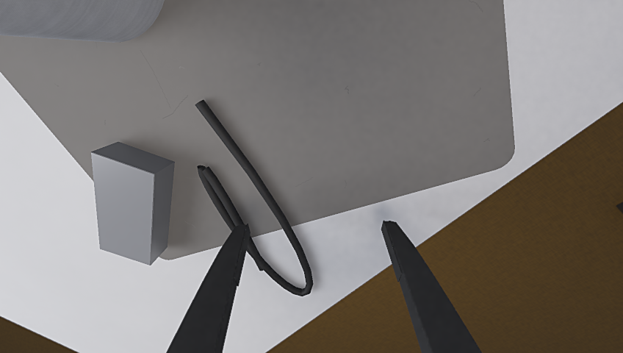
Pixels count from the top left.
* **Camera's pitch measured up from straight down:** 27°
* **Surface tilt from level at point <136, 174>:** 0°
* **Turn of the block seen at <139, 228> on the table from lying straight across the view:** 71°
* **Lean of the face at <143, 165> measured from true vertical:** 1°
